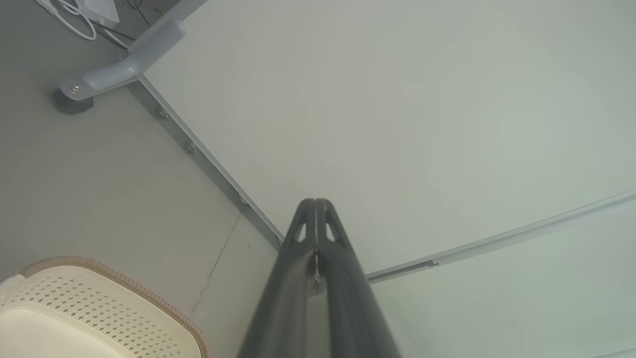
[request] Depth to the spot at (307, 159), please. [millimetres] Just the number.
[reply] 702
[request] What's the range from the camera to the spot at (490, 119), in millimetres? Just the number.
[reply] 582
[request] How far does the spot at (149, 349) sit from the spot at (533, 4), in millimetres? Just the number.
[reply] 865
